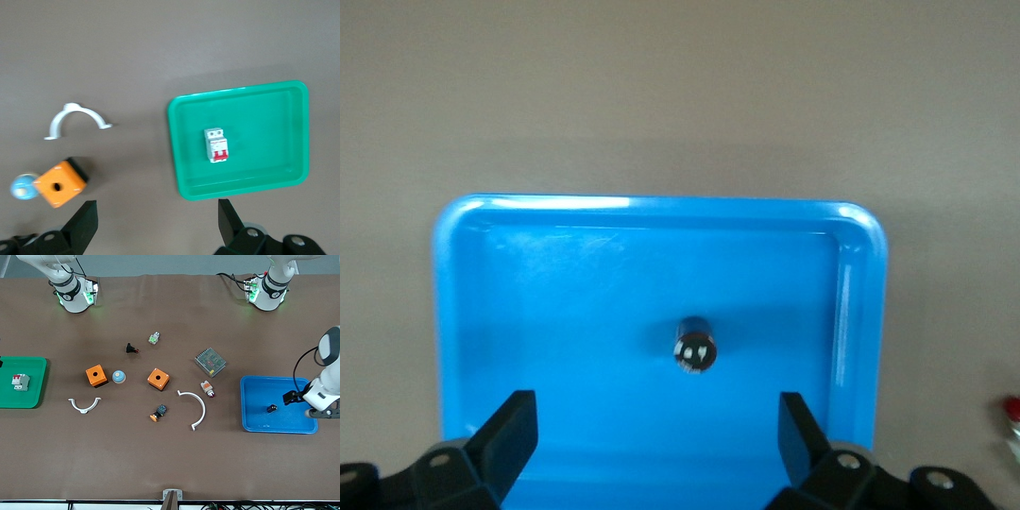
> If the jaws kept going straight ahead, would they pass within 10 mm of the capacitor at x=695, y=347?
Nope
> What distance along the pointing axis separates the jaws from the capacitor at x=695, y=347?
125 mm
